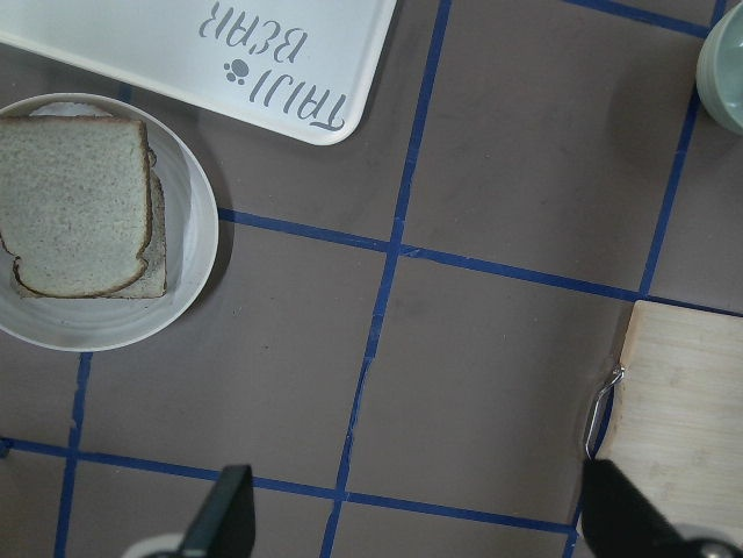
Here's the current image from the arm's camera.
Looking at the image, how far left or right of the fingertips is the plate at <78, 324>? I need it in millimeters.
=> left 262
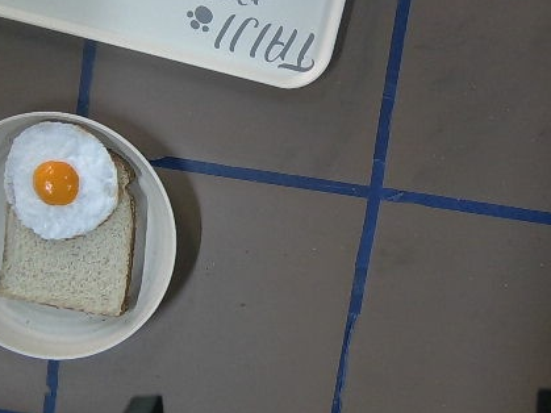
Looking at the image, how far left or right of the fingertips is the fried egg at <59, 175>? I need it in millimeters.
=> left 201
